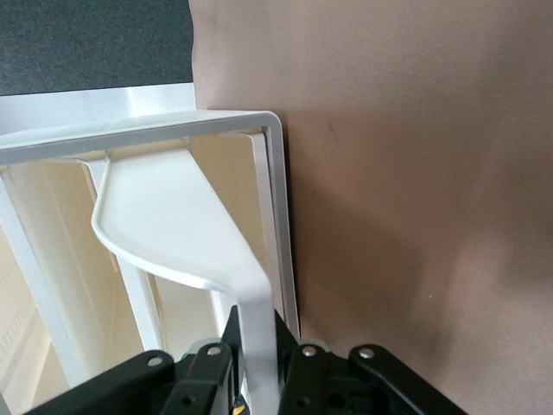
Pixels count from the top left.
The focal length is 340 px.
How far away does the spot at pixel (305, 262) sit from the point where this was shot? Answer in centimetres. around 32.5 centimetres
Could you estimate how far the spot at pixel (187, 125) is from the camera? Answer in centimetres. around 26.6 centimetres
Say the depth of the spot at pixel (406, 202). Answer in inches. around 7.0 inches
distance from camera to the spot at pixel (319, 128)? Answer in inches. around 9.9 inches
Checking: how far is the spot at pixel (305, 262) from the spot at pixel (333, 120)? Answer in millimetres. around 147 millimetres
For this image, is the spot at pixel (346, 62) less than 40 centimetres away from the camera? yes
